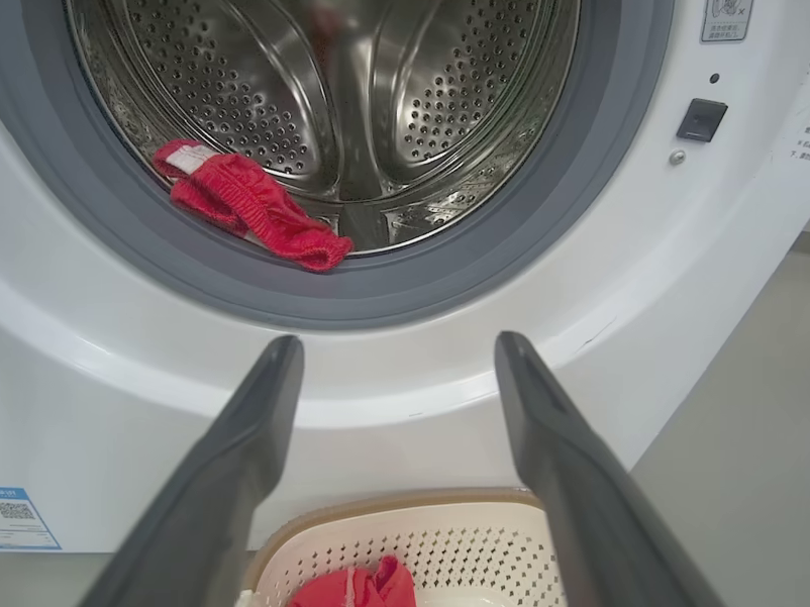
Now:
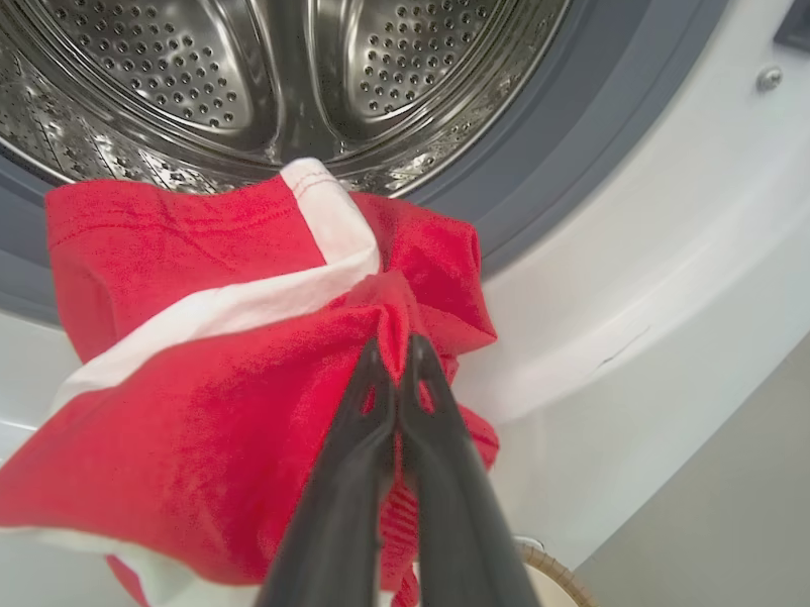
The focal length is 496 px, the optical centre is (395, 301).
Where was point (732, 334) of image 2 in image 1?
[677, 322]
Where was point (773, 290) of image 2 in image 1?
[701, 290]
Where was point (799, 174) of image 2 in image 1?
[706, 214]
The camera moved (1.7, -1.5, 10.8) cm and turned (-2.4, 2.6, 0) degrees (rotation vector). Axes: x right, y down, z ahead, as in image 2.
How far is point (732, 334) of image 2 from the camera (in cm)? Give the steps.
In image 1: (677, 322)
Lens distortion: small
Corrected for the turn = (677, 322) rotated by (2.4, -2.6, 0) degrees = (648, 301)
Parallax in x = 648 - 732 = -84 px
Pixels from centre = 648 - 395 = 253 px
Depth = (focal length * move right - pixels from centre * move ahead) / parallax = (496 * 1.7 - 253 * 10.8) / (-84) = (843.2 - 2732.4) / (-84) = -1889.2 / (-84) = 22.5 cm
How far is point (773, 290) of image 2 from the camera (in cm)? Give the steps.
In image 1: (701, 290)
Lens distortion: too large to triangulate
Depth by eye: about 20.9 cm
